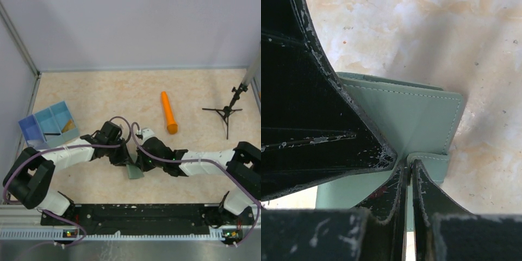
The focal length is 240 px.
Along the camera's viewing axis, the card holder near x=420, y=117 is 137 mm out.
From the camera's viewpoint, the closer of point x=505, y=56 and point x=273, y=166 is point x=273, y=166.
Point x=401, y=150 appears at a camera distance of 143 mm.
Going straight from point x=505, y=56 to the card holder near x=420, y=117 covers 67 mm.
Of point x=298, y=152 and point x=449, y=25, the one in front from the camera's view is point x=298, y=152.
Point x=337, y=144 lies at roughly 115 mm from the camera.
Taking depth into account, point x=401, y=150 and point x=273, y=166 are 68 mm apart.
In camera coordinates, point x=373, y=182 has a depth of 146 mm.
